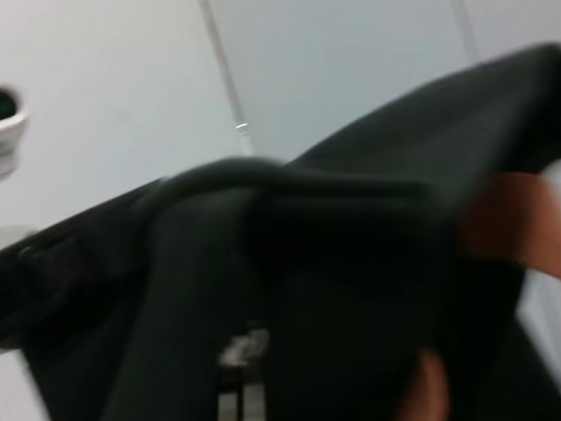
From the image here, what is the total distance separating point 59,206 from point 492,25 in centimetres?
52.2

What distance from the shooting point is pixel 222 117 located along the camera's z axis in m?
0.883

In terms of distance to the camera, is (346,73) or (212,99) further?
(212,99)

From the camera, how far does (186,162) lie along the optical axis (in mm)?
851

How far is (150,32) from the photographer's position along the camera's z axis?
33.46 inches

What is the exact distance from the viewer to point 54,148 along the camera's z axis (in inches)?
30.32

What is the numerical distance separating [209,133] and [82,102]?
169 millimetres

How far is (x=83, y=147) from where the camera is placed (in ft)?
2.581

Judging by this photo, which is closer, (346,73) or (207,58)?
(346,73)

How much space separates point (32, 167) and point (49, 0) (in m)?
0.211

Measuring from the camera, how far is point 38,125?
2.509 feet

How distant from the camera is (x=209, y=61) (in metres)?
0.885

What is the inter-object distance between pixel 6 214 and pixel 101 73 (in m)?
0.213

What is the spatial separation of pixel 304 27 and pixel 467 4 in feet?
0.725

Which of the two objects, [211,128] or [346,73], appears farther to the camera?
[211,128]

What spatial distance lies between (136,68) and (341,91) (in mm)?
282

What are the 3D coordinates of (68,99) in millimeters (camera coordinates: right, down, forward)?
(-259, -136, 787)

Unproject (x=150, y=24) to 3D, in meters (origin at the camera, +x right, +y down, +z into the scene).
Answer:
(-0.173, -0.248, 0.852)

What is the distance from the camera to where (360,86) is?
0.707 meters

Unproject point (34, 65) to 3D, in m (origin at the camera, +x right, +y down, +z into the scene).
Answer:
(-0.294, -0.174, 0.773)

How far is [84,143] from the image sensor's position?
78.8 centimetres
